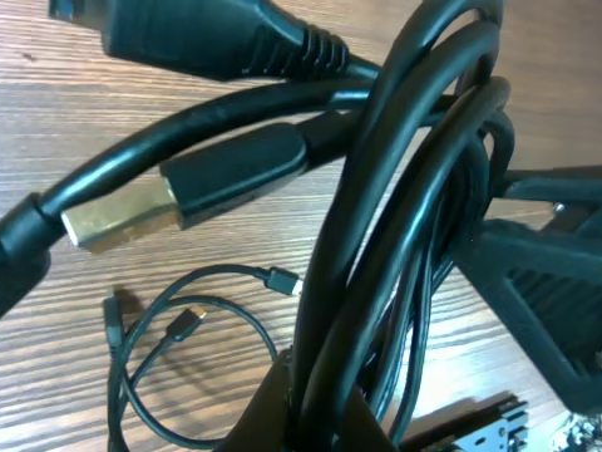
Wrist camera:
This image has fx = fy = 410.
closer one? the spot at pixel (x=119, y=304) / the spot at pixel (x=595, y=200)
The spot at pixel (x=595, y=200)

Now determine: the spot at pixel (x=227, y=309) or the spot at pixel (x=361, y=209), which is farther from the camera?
The spot at pixel (x=227, y=309)

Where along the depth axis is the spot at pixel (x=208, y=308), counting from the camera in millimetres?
319 millimeters

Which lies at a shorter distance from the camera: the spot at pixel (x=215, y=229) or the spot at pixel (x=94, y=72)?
The spot at pixel (x=94, y=72)

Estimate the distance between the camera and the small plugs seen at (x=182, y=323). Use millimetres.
308 millimeters

